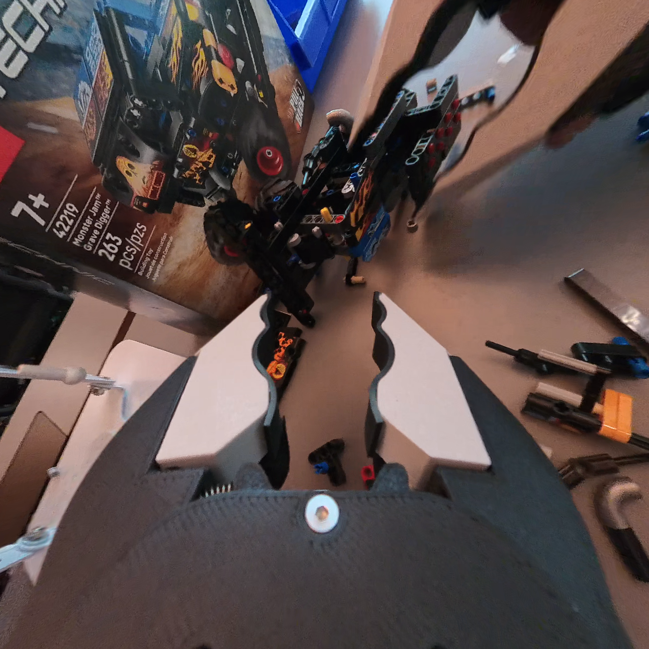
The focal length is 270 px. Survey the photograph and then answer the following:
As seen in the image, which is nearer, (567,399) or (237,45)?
(567,399)

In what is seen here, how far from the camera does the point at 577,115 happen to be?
0.099 m

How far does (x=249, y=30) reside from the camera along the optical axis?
8.15 inches

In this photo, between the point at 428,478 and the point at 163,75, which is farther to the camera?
the point at 163,75

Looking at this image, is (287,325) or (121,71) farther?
(287,325)

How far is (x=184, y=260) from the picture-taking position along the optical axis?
17.3cm

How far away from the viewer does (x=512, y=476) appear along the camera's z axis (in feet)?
0.192

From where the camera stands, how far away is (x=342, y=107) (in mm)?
275

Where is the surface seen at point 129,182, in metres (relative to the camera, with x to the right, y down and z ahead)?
(-0.103, -0.075, 0.143)

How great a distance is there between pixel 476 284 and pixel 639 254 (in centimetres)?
7.2

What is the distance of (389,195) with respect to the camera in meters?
0.169

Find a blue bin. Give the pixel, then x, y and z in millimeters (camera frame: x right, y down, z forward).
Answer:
[309,35], at (-15, -276, 260)

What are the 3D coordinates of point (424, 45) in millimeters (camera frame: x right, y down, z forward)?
(42, -118, 115)

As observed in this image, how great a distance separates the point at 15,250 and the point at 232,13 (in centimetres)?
21.2

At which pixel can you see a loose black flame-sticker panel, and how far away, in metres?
(284,358), 0.200 metres

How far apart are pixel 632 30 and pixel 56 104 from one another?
0.213 metres

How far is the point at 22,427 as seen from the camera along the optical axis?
1.163 feet

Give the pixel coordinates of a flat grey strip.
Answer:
[607, 305]

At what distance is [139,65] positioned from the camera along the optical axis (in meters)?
0.144

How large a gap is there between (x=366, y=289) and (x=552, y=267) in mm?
107
